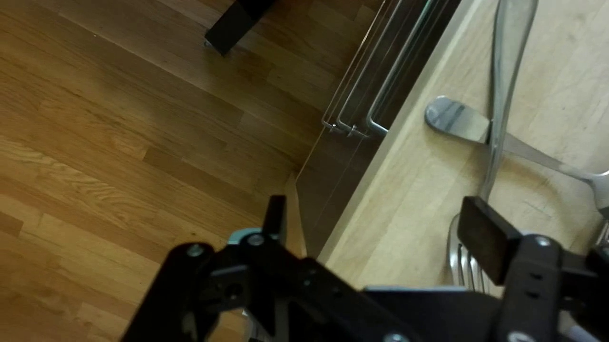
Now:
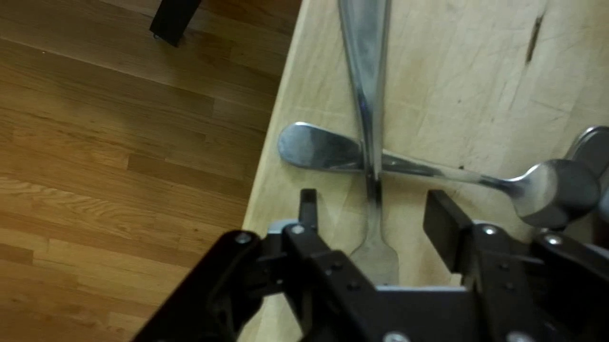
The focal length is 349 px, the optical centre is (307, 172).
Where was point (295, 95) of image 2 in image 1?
[447, 76]
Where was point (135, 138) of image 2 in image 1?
[158, 132]
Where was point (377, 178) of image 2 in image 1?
[492, 154]
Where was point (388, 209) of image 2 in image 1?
[493, 182]
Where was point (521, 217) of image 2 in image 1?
[598, 208]
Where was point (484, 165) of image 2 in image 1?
[572, 162]
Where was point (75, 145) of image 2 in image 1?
[99, 126]
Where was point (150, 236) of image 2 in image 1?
[146, 231]
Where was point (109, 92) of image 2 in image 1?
[146, 84]
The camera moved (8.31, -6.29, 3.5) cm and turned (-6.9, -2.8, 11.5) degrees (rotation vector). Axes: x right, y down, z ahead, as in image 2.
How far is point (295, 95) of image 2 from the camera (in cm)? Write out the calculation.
Same point in image 1: (447, 76)
Lens distortion: small
Corrected for the turn = (447, 76) rotated by (6.9, 2.8, -11.5) degrees = (446, -3)
Parallax in x = 446 − 295 = 151 px
Pixels from centre = 446 − 307 = 139 px
Depth = (focal length × move right − pixels from centre × move ahead) / parallax = (349 × 8.31 − 139 × 3.5) / 151 = (2900.19 − 486.5) / 151 = 2413.69 / 151 = 16.0 cm
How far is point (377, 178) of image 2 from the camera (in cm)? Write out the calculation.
Same point in image 1: (492, 154)
Lens distortion: small
Corrected for the turn = (492, 154) rotated by (6.9, 2.8, -11.5) degrees = (506, 70)
Parallax in x = 506 − 377 = 129 px
Pixels from centre = 506 − 307 = 199 px
Depth = (focal length × move right − pixels from centre × move ahead) / parallax = (349 × 8.31 − 199 × 3.5) / 129 = (2900.19 − 696.5) / 129 = 2203.69 / 129 = 17.1 cm
